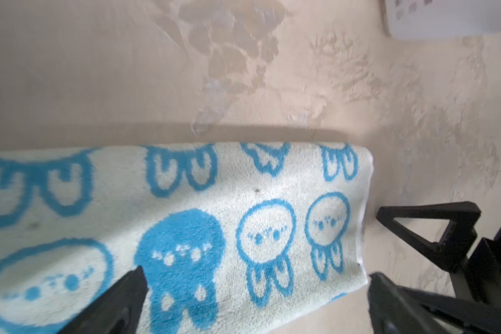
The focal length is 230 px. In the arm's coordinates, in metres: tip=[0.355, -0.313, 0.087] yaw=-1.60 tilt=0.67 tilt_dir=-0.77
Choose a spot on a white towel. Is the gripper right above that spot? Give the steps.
White towel: at (237, 221)
Spot straight below the gripper: (209, 241)
Offset right in the image ≈ 0.019 m
Offset up in the image ≈ 0.010 m
Image right, in the arm's axes = (cos(yaw), sin(yaw)) = (cos(-1.60), sin(-1.60)) = (-0.029, -1.000)
Image up, in the arm's axes = (-sin(yaw), cos(yaw)) = (1.000, -0.029)
Move = offset right × image right + offset up × image up = 0.019 × (-0.029, -1.000) + 0.010 × (1.000, -0.029) = (0.009, -0.019) m
Target = tip + move = (0.355, -0.313) + (0.009, -0.019) = (0.364, -0.332) m
Distance to move = √(0.009² + (-0.019)²) = 0.021 m
Lined up (within 0.02 m)? 0.021 ≥ 0.02, so no
